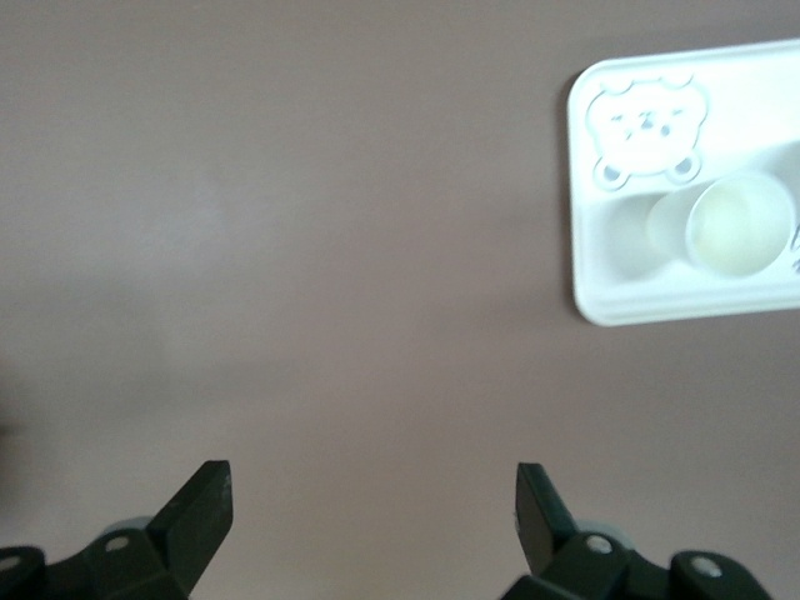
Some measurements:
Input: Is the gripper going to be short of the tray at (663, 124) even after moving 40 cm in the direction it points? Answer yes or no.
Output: no
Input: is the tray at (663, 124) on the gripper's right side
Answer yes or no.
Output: yes
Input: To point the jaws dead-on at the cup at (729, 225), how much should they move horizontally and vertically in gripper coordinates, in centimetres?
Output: 28.6 cm to the right, 10.8 cm up
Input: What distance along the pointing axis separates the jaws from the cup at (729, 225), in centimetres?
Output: 25.4 cm
